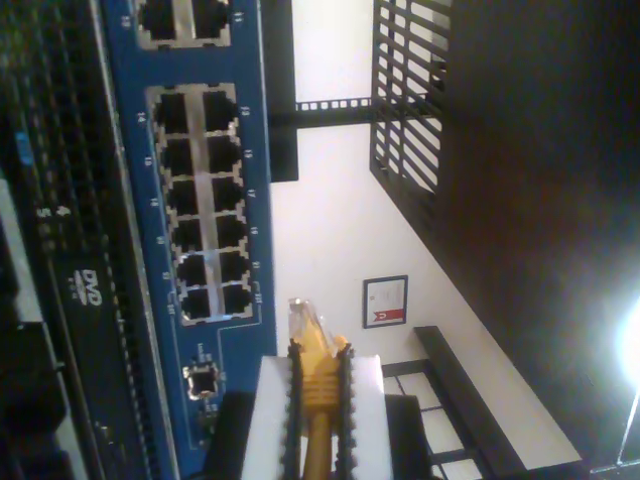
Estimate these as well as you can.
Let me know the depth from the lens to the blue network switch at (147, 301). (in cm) About 21.2 cm.
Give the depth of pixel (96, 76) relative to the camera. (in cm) About 17.2 cm.
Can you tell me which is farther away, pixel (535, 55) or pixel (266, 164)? Pixel (535, 55).
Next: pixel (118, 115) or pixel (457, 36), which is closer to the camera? Pixel (118, 115).
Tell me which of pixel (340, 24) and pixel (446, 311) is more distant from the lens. Pixel (446, 311).
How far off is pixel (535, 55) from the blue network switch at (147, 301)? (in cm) About 23.1 cm.
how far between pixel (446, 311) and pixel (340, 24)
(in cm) About 141.3 cm.
